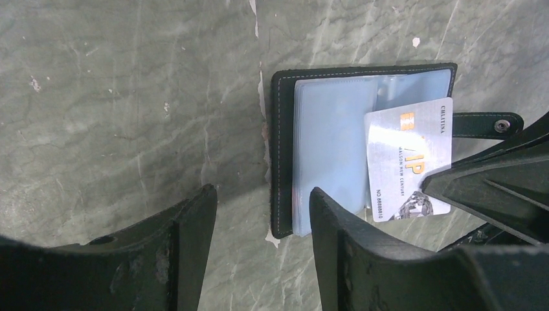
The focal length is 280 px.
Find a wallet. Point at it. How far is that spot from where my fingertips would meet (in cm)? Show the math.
Where the fingertips would meet: pixel (262, 190), depth ≈ 14.9 cm
Wallet: pixel (323, 98), depth ≈ 15.3 cm
Ahead = object depth - fingertip depth = 15.3 - 14.9 = 0.4 cm
Right of the fingertips ≈ 3.3 cm
Down from the fingertips ≈ -4.9 cm
Total distance = sqrt(ahead^2 + right^2 + down^2) = sqrt(0.4^2 + 3.3^2 + (-4.9)^2) = 5.9 cm
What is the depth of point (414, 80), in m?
0.18
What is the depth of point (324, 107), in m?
0.16
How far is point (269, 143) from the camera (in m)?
0.16
